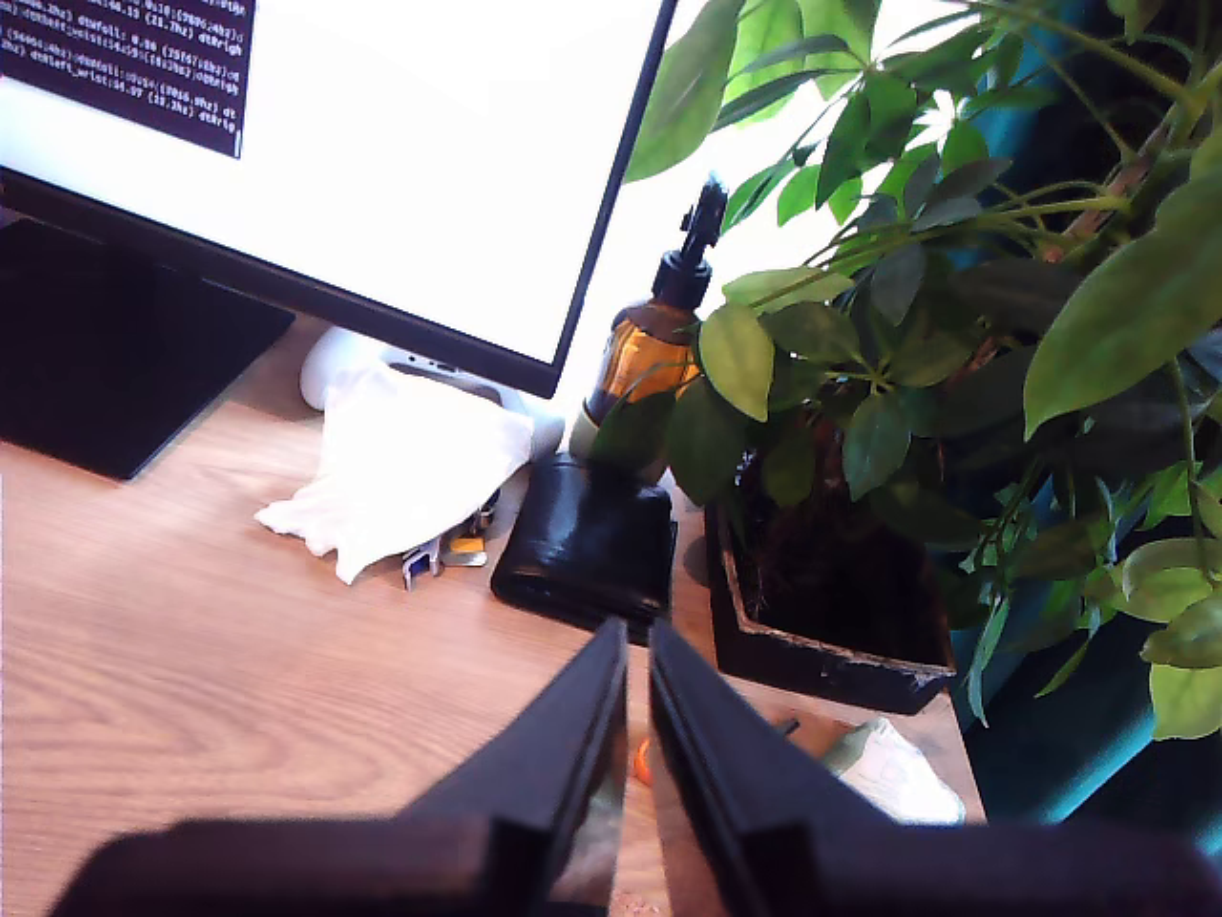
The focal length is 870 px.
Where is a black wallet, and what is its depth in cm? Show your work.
Location: (587, 554)
Endpoints: (517, 521), (669, 574)
Size in pixels = √((669 − 517)² + (574 − 521)²) = 161 px
Physical size ≈ 8.7 cm
Depth = focal length × physical size ÷ size in pixels = 870 × 8.7 ÷ 161 = 47.0 cm
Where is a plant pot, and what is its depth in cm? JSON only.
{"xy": [898, 682], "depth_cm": 45.2}
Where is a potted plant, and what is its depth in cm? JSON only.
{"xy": [978, 377], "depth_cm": 33.7}
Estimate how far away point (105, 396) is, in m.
0.473
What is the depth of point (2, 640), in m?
0.357
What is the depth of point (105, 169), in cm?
38.1
